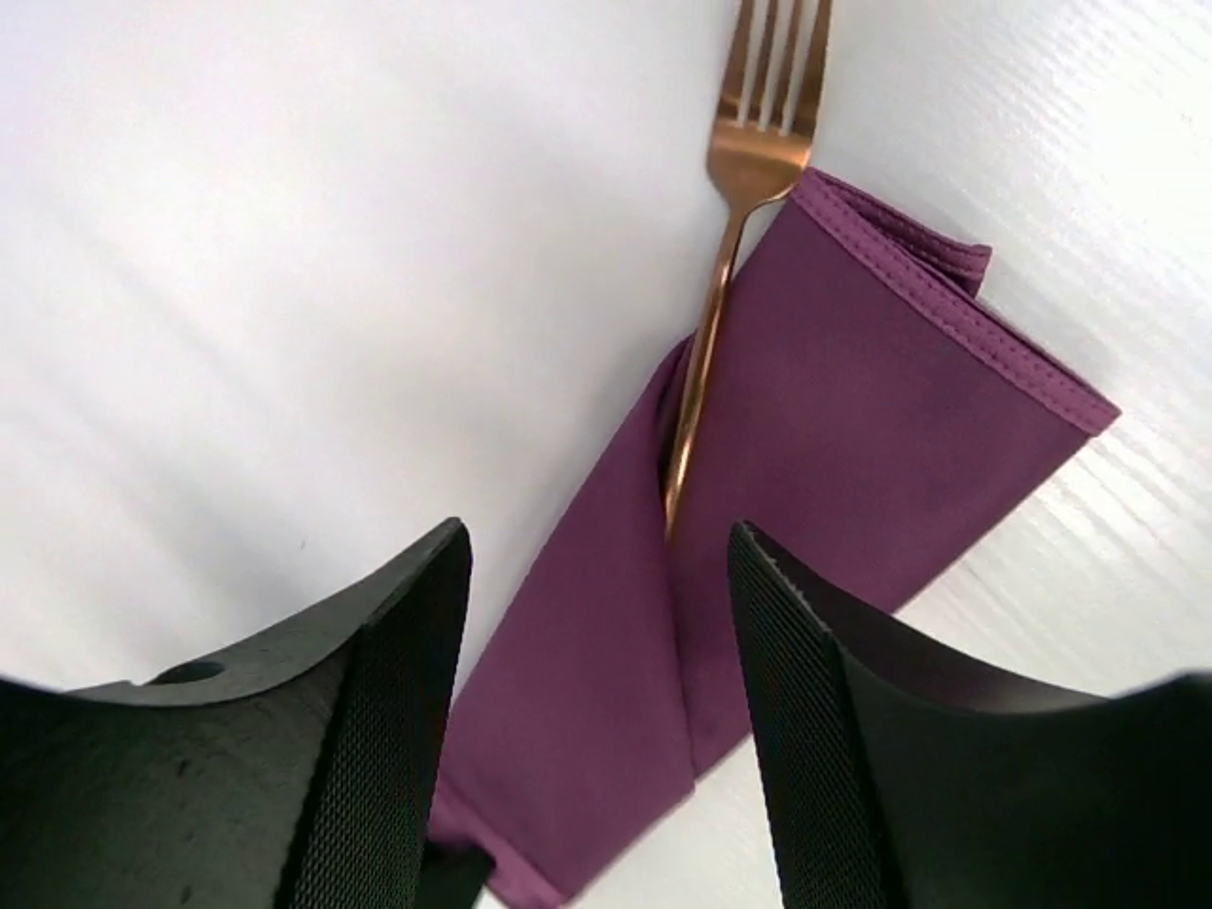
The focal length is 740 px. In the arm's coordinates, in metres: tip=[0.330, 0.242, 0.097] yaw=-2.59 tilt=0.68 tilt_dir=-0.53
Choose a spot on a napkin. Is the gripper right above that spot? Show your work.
Napkin: pixel (881, 421)
Going straight down, the gripper lands at: (694, 446)
Error right in the image: about 0.051 m
Error up in the image: about 0.013 m
Image right, in the arm's axes = (cos(yaw), sin(yaw)) = (cos(-2.59), sin(-2.59)) = (-0.852, -0.524)
Image up, in the arm's axes = (-sin(yaw), cos(yaw)) = (0.524, -0.852)
Move = error right * image right + error up * image up = 0.051 * (-0.852, -0.524) + 0.013 * (0.524, -0.852) = (-0.037, -0.038) m
Goal = tip + move = (0.330, 0.242) + (-0.037, -0.038) = (0.293, 0.204) m
Distance to move = sqrt((-0.037)^2 + (-0.038)^2) = 0.053 m
Lined up (within 0.02 m)? 0.053 >= 0.02, so no
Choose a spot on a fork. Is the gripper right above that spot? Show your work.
Fork: pixel (754, 160)
Going straight down, the gripper lands at: (694, 446)
Error right in the image: about 0.012 m
Error up in the image: about 0.080 m
Image right, in the arm's axes = (cos(yaw), sin(yaw)) = (cos(-2.59), sin(-2.59)) = (-0.852, -0.524)
Image up, in the arm's axes = (-sin(yaw), cos(yaw)) = (0.524, -0.852)
Move = error right * image right + error up * image up = 0.012 * (-0.852, -0.524) + 0.080 * (0.524, -0.852) = (0.032, -0.074) m
Goal = tip + move = (0.330, 0.242) + (0.032, -0.074) = (0.362, 0.168) m
Distance to move = sqrt(0.032^2 + (-0.074)^2) = 0.081 m
Lined up (within 0.02 m)? 0.081 >= 0.02, so no
